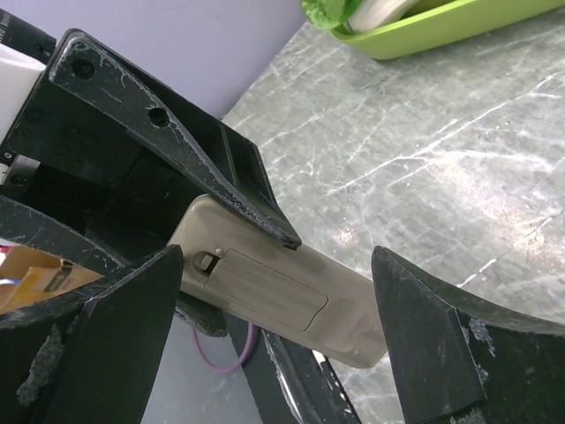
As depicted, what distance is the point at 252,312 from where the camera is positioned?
0.17m

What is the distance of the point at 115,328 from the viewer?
0.09 metres

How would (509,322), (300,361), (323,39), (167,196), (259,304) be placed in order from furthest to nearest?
(323,39)
(300,361)
(167,196)
(259,304)
(509,322)

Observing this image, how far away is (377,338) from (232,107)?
582 mm

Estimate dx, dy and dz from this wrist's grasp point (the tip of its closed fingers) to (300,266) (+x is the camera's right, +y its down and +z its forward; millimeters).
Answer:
(11, 8, 17)

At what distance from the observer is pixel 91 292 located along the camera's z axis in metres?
0.09

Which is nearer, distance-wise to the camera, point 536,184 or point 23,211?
point 23,211

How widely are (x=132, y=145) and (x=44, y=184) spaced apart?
47 mm

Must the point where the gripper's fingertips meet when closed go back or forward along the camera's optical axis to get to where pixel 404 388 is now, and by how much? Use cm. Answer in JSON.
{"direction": "back", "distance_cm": 4.3}

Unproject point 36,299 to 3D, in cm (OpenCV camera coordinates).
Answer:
(-53.7, 18.9, 73.1)

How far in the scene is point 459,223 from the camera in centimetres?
36.7

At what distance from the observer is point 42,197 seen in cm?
17.2

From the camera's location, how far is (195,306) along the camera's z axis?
0.17m

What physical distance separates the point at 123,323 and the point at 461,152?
15.35 inches

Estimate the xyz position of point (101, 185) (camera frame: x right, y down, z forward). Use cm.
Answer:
(-9.9, -1.3, 18.2)

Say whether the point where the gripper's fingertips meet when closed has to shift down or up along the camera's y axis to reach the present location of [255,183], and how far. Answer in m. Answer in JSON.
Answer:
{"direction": "up", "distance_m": 0.033}

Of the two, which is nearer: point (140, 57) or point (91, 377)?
point (91, 377)

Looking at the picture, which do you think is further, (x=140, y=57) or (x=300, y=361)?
(x=140, y=57)

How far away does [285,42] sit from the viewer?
2.204ft

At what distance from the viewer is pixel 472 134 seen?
1.265 feet

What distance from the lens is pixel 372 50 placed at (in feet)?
1.48

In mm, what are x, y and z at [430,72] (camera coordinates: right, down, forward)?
(180, -175, 440)

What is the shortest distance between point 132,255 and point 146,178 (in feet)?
0.14

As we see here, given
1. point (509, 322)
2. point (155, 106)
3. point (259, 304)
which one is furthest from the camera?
point (259, 304)

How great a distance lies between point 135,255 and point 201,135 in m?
0.07

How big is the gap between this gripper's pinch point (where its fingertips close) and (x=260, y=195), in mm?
38

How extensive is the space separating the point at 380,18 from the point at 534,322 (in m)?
0.42
